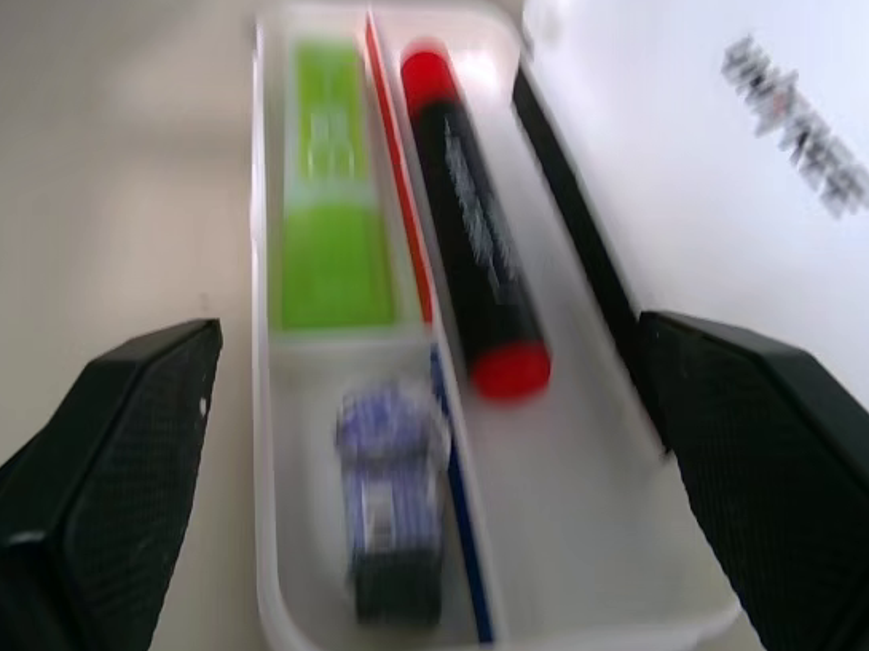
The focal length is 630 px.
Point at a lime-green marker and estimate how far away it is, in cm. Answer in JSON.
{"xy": [335, 268], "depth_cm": 15.0}
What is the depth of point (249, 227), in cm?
17.3
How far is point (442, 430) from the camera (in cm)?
13.1
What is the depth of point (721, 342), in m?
0.079
